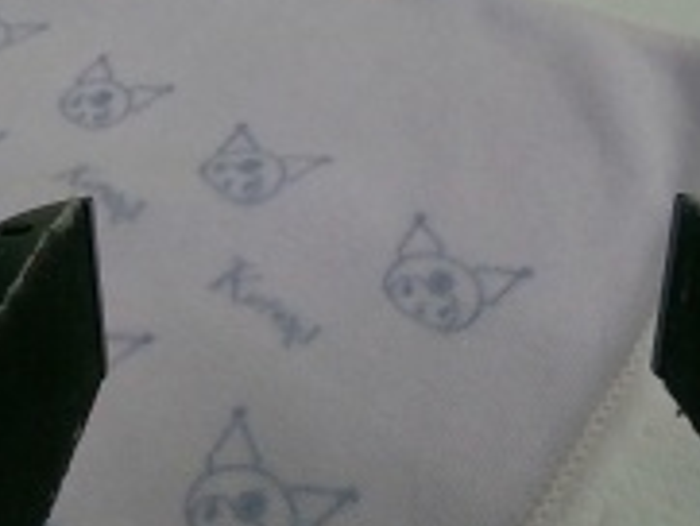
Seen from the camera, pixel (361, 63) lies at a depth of 8.9 inches.
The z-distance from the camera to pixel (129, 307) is 7.1 inches.
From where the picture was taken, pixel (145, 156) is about 8.2 inches away.
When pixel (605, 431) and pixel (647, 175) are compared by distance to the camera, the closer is pixel (605, 431).
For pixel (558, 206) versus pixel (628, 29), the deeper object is pixel (628, 29).
